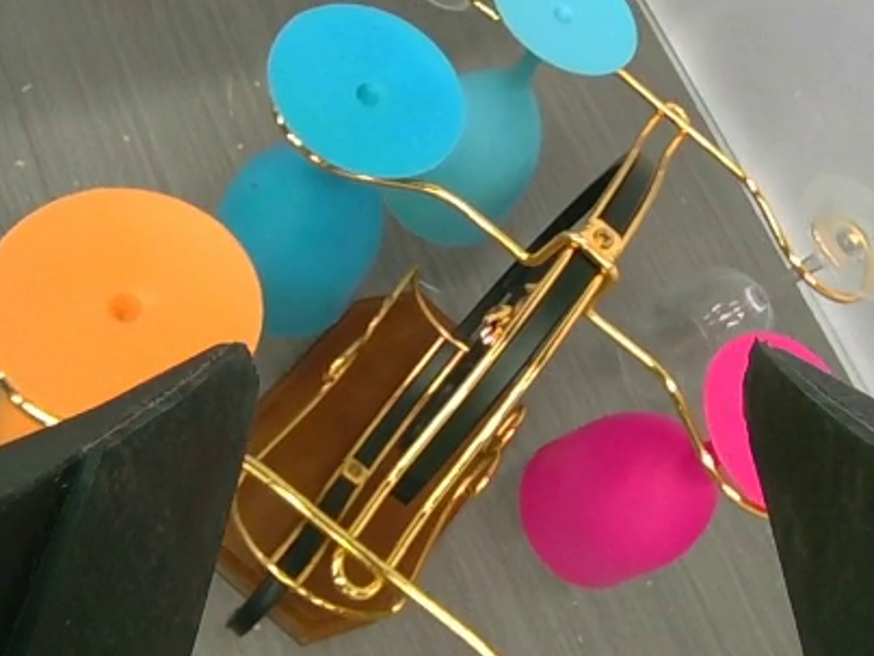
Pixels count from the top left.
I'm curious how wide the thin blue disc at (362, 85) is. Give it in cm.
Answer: Approx. 7.6 centimeters.
